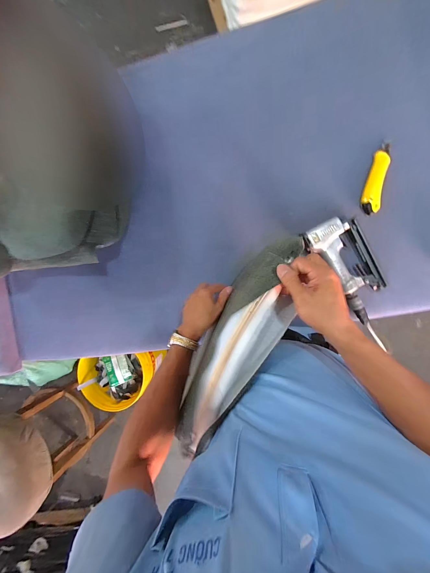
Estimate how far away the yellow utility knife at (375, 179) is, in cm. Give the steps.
Edges: (385, 143), (368, 215)
Real span parallel to the image plane ≈ 16.9 cm
Apparent span = sqrt((385 - 368)^2 + (215 - 143)^2) = 74 px
Focal length ≈ 230 px
Distance = focal length * real span / apparent span = 230 * 16.9 / 74 = 52.5 cm
